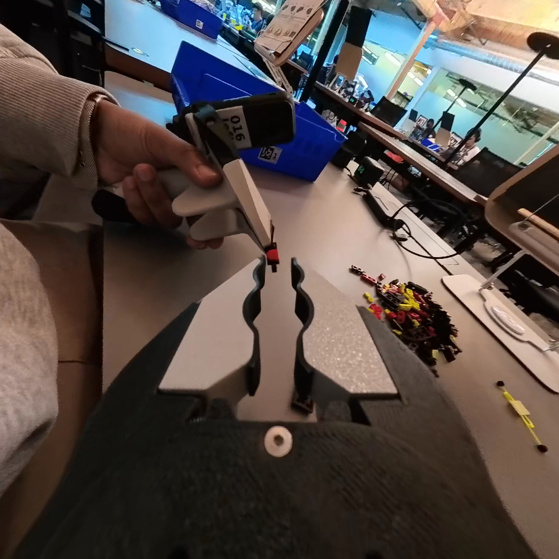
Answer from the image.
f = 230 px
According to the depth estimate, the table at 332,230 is 401 mm from the camera.
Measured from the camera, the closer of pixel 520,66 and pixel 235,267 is pixel 235,267.
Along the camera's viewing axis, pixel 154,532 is 39 mm out.
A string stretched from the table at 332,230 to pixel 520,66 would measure 7231 mm.
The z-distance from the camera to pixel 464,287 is 470 mm.
